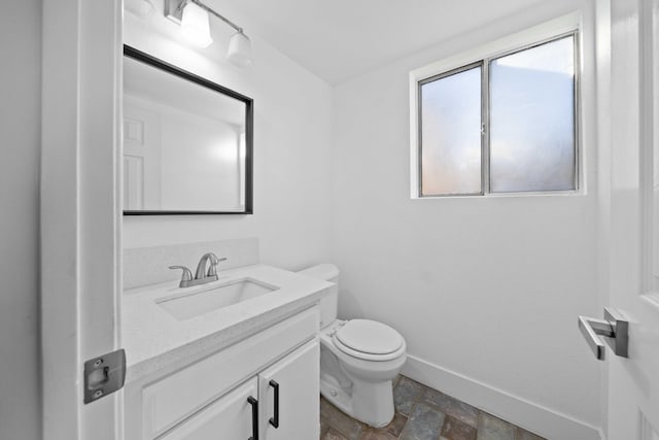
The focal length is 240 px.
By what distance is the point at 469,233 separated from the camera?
146cm

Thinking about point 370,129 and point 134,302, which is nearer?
point 134,302

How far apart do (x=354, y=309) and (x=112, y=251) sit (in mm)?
1800

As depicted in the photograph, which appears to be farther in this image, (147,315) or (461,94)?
(461,94)

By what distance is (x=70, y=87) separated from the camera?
0.30 m

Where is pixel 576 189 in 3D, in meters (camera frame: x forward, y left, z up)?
(1.29, -1.32, 0.16)

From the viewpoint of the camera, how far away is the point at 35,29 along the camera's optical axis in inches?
11.1

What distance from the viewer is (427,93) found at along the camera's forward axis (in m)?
1.75

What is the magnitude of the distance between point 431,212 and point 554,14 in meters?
1.15

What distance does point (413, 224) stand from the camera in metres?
1.65

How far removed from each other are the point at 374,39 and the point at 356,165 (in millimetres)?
810

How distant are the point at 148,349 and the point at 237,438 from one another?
0.42 metres

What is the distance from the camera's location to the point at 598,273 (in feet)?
3.70

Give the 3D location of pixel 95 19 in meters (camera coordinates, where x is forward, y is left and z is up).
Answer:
(0.32, 0.31, 0.26)

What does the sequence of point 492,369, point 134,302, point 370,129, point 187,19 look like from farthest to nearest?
point 370,129, point 492,369, point 187,19, point 134,302

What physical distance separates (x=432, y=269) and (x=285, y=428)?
3.85 feet

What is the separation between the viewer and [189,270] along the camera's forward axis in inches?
44.4

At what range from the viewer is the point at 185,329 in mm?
660

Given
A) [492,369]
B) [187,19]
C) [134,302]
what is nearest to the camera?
[134,302]

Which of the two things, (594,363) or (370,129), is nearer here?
(594,363)

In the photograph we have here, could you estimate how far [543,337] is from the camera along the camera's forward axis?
1255 mm

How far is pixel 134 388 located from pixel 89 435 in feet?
0.88

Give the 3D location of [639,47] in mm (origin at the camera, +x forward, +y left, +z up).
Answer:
(391, -503, 279)
